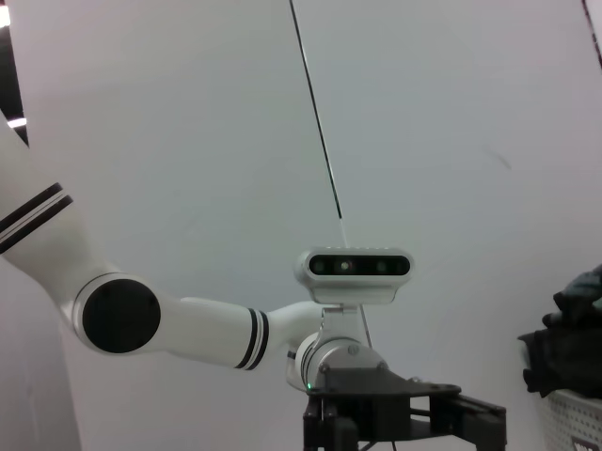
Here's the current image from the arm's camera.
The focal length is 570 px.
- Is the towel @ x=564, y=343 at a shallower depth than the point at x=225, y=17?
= yes
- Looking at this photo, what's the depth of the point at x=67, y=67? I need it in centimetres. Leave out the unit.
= 77.2
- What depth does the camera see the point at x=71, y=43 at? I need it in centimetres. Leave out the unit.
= 77.6
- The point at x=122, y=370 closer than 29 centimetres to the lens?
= no
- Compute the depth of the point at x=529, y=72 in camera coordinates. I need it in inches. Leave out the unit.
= 30.7
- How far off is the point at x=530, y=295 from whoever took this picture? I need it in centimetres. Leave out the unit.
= 74.0
